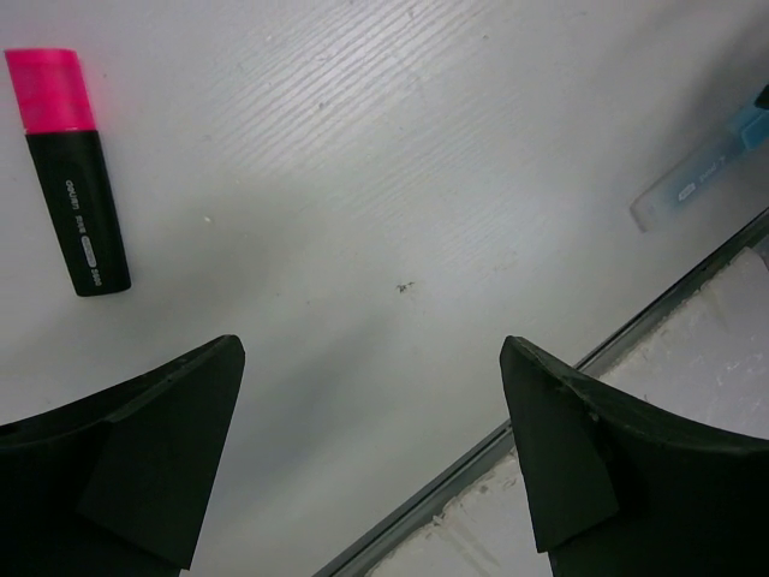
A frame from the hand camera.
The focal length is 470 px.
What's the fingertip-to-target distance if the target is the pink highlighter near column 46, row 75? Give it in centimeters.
About 17.3 centimetres.
